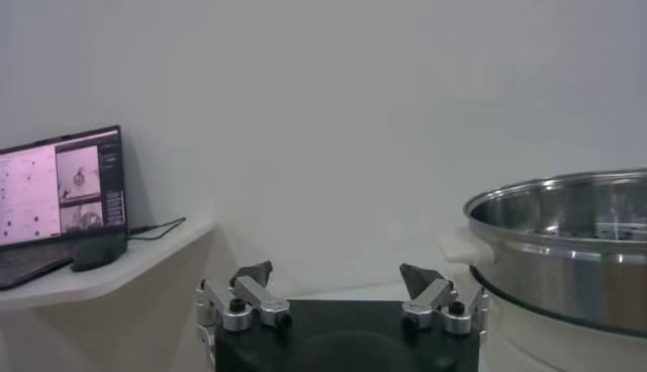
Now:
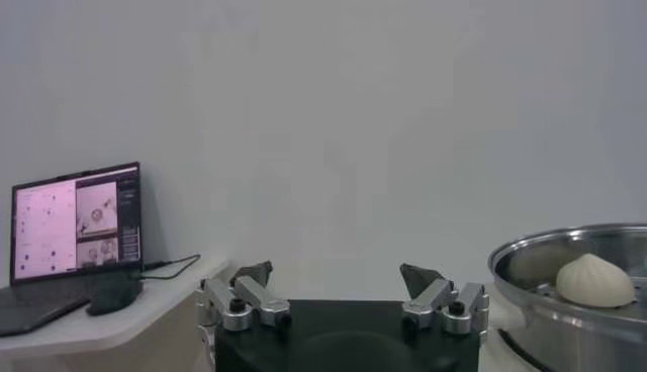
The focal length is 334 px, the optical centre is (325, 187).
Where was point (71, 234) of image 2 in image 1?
[53, 199]
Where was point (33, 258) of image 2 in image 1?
[16, 224]
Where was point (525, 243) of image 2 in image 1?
[501, 192]
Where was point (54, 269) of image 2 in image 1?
[37, 234]
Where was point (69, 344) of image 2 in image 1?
[53, 295]
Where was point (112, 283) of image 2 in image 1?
[96, 241]
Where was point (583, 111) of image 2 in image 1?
[564, 68]
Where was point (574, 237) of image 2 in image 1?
[548, 186]
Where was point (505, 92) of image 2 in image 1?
[489, 49]
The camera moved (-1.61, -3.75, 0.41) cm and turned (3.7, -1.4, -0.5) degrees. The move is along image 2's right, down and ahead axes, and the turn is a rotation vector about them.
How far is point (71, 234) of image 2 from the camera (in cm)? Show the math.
Match in image 1: (53, 199)
Lens distortion: small
With the camera's turn undone = (53, 199) rotated by (-3.7, 1.4, 0.5) degrees = (65, 218)
Shift in y = 218 - 234 = -16 px
Pixels from centre = 218 - 187 = 31 px
Depth = (focal length · move down - pixels from centre · move ahead) / shift = (334 · (-3.75) - 31 · 0.41) / (-16) = (-1252.5 - 12.71) / (-16) = -1265.21 / (-16) = 79.1 cm
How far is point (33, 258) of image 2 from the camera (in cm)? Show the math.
Match in image 1: (16, 224)
Lens distortion: small
With the camera's turn undone = (16, 224) rotated by (-3.7, 1.4, 0.5) degrees = (28, 242)
Shift in y = 242 - 258 = -16 px
Pixels from centre = 242 - 187 = 55 px
Depth = (focal length · move down - pixels from centre · move ahead) / shift = (334 · (-3.75) - 55 · 0.41) / (-16) = (-1252.5 - 22.55) / (-16) = -1275.05 / (-16) = 79.7 cm
